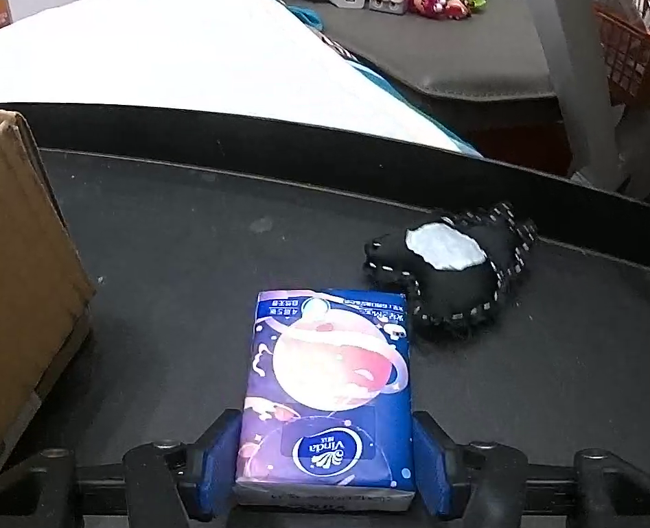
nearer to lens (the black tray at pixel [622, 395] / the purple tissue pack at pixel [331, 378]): purple tissue pack
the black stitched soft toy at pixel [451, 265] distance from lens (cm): 18.7
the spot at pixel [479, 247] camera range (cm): 19.5
